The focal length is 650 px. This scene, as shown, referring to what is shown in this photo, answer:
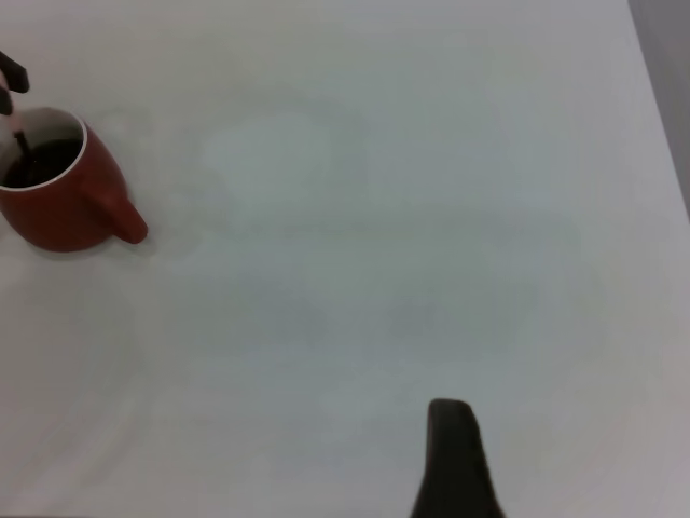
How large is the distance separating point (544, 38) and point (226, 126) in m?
0.342

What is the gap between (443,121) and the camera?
63.0cm

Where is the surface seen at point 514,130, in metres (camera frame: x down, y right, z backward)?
(-0.128, 0.166, -0.624)

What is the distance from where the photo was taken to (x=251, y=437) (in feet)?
1.572

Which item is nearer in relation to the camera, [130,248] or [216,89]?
[130,248]

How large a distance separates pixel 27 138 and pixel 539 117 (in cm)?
46.0

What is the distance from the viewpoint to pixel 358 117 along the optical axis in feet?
2.076

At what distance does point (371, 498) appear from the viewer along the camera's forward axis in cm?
45.8

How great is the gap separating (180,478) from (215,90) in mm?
372

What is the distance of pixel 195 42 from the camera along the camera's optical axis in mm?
682

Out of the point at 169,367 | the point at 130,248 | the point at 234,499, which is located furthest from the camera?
the point at 130,248

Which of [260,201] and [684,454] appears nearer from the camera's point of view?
[684,454]

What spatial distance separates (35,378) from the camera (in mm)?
502

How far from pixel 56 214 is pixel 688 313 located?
19.86 inches

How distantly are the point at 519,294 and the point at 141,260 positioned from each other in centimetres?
31.5

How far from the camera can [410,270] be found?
0.549 metres

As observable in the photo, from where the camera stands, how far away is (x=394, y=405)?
491 millimetres

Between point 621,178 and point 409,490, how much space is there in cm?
34.0

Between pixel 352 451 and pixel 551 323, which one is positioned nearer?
pixel 352 451

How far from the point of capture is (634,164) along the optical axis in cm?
60.4

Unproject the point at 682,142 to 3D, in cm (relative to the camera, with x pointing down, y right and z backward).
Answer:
(-12.6, 35.5, -68.4)

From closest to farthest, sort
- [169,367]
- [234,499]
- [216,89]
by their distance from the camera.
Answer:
[234,499]
[169,367]
[216,89]

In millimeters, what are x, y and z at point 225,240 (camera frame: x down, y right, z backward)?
(-21, -97, -563)
